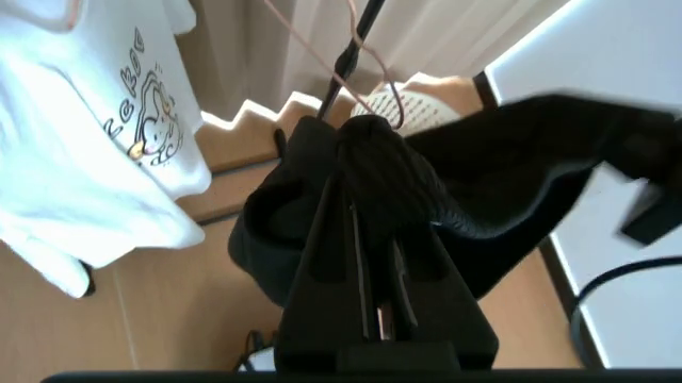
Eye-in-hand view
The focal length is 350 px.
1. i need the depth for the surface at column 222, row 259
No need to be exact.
1.20 m from the camera.
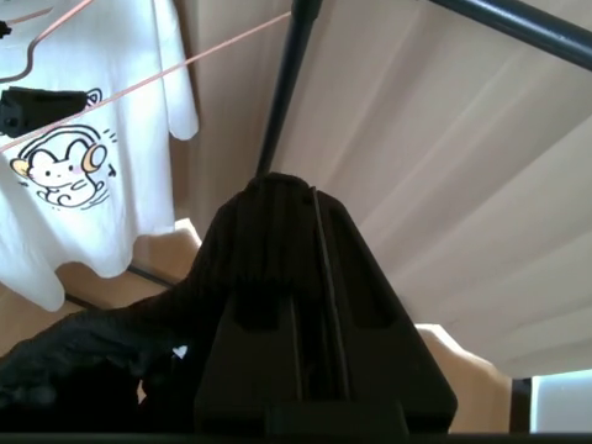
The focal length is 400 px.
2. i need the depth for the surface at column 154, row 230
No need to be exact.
0.97 m from the camera.
